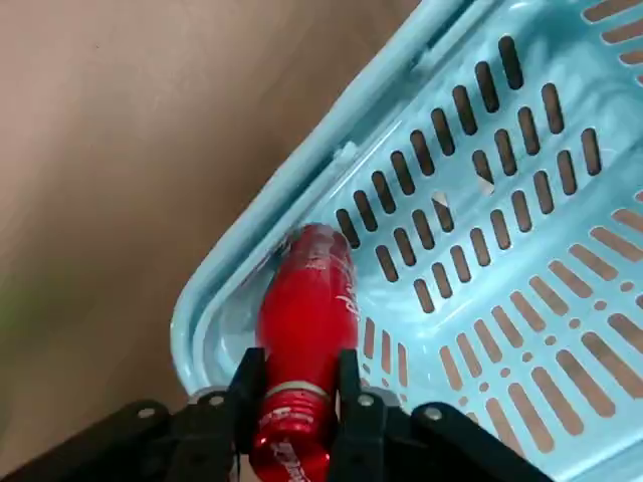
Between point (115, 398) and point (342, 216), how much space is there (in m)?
0.332

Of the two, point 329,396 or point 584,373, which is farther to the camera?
point 584,373

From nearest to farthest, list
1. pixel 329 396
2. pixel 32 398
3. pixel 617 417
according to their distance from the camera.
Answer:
pixel 329 396 → pixel 617 417 → pixel 32 398

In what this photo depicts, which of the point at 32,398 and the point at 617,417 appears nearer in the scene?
the point at 617,417

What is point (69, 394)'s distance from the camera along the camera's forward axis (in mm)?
435

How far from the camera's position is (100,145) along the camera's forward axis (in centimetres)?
33.4

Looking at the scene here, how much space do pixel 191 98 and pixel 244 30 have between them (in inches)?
2.67

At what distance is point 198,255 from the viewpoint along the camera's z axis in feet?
1.187

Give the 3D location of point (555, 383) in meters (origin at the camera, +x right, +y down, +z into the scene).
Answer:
(0.163, 0.096, 0.271)

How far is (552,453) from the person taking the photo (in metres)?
0.246

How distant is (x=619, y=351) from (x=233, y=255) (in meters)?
0.259

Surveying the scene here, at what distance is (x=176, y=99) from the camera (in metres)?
0.316

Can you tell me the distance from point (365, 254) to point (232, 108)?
163mm

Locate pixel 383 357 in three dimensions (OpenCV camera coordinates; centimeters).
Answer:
(4.9, 9.2, 32.0)

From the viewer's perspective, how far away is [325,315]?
17.1 centimetres

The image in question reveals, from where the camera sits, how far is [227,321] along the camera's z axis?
18.8 cm

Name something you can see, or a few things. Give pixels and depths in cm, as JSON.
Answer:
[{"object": "basket", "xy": [481, 251], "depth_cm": 32.9}, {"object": "red cola bottle", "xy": [304, 326], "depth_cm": 16.2}]

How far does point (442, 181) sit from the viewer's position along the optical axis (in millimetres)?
312
